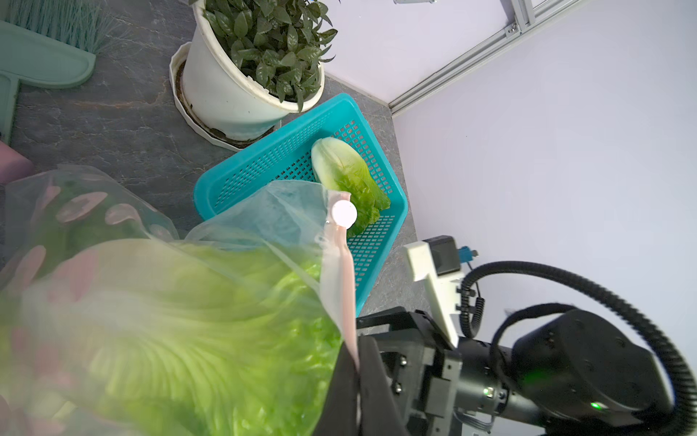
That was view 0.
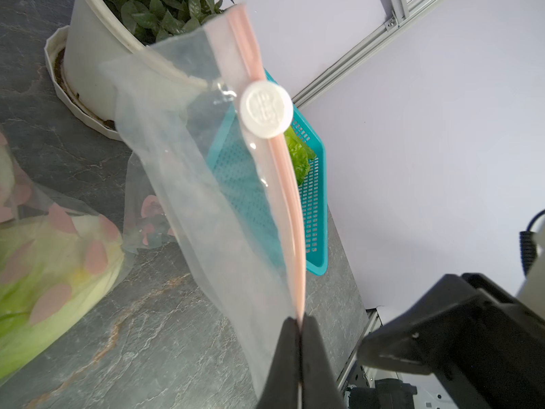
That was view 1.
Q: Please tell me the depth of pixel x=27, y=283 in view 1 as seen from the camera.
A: From the lens, pixel x=27, y=283 in view 1 is about 6.2 inches away.
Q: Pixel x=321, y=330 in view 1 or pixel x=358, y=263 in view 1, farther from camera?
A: Between pixel x=321, y=330 in view 1 and pixel x=358, y=263 in view 1, the object deeper in the scene is pixel x=358, y=263 in view 1.
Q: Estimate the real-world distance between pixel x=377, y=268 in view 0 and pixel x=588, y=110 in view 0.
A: A string stretched from pixel x=377, y=268 in view 0 to pixel x=588, y=110 in view 0 would measure 23.3 inches.
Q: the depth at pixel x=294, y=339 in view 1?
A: The depth of pixel x=294, y=339 in view 1 is 3.1 inches.
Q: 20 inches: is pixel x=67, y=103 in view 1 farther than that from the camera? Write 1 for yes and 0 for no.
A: 0
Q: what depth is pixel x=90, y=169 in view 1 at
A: The camera is separated from pixel x=90, y=169 in view 1 by 11.6 inches.
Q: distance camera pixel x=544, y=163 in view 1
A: The depth of pixel x=544, y=163 in view 1 is 18.5 inches.
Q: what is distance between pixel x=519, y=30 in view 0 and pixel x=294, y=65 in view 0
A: A string stretched from pixel x=519, y=30 in view 0 to pixel x=294, y=65 in view 0 would measure 24.4 inches.
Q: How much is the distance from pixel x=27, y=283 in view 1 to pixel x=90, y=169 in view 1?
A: Between pixel x=27, y=283 in view 1 and pixel x=90, y=169 in view 1, the distance is 6.8 inches.
